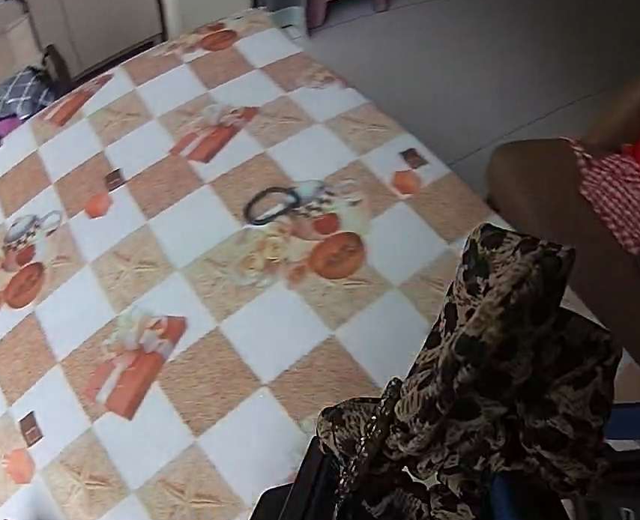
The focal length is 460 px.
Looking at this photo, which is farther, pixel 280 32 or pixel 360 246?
pixel 280 32

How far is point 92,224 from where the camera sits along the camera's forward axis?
0.406 metres

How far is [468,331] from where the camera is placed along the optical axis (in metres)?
0.083

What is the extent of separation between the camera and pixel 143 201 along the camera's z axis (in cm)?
41.8

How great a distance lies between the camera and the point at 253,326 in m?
0.358

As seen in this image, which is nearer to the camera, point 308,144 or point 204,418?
point 204,418

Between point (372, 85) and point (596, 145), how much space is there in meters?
0.846

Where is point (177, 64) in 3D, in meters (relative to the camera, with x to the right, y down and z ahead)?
(-0.182, -0.243, 0.514)

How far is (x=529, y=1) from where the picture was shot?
178.8cm

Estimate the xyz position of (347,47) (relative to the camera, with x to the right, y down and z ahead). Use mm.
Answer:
(64, -731, 1464)

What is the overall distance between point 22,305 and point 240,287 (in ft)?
0.709

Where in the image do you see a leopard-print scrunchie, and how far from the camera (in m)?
(480, 393), 0.083 m

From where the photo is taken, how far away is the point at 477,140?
49.51 inches

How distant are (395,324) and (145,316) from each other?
0.675 ft

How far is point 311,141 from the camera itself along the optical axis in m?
0.455

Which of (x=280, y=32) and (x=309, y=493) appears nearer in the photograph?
(x=309, y=493)

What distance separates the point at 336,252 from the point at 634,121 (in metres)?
0.586

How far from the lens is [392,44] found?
1483 mm
